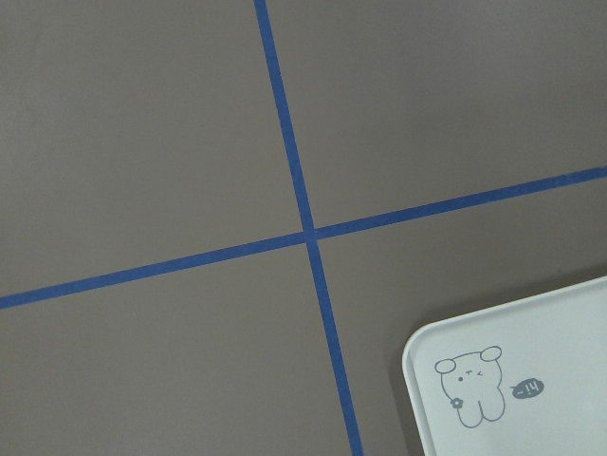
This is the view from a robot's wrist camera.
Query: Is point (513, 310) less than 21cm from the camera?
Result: no
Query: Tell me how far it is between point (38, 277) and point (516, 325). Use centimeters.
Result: 41.3cm
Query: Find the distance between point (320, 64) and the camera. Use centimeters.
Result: 38.5cm
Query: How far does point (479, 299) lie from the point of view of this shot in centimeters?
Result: 38.4cm
